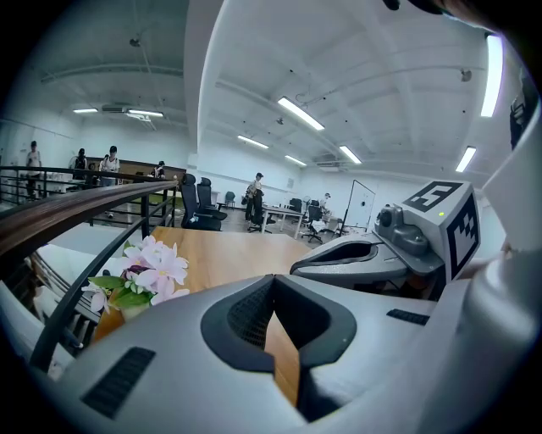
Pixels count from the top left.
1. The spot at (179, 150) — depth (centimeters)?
396 cm or so.
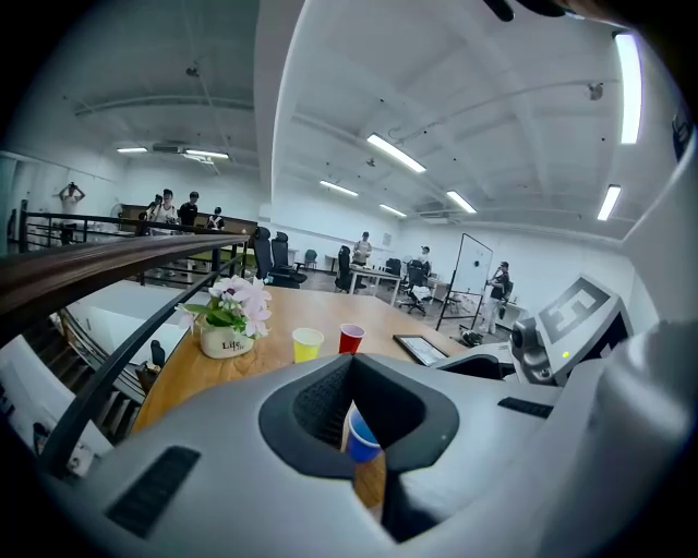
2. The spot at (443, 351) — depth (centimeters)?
55 cm or so.
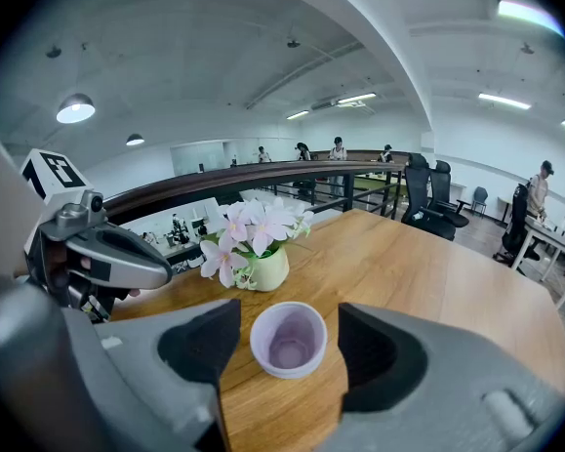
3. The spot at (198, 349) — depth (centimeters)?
5 cm or so.
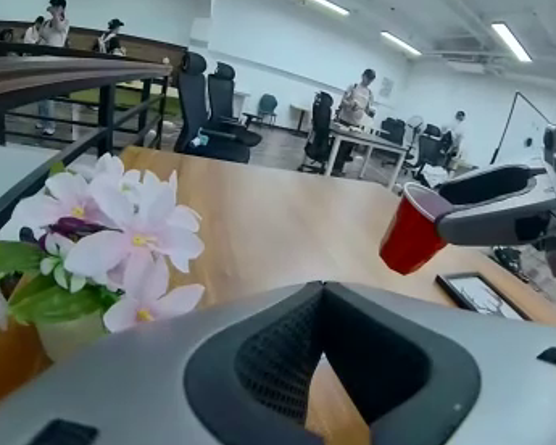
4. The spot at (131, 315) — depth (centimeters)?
13 cm or so.
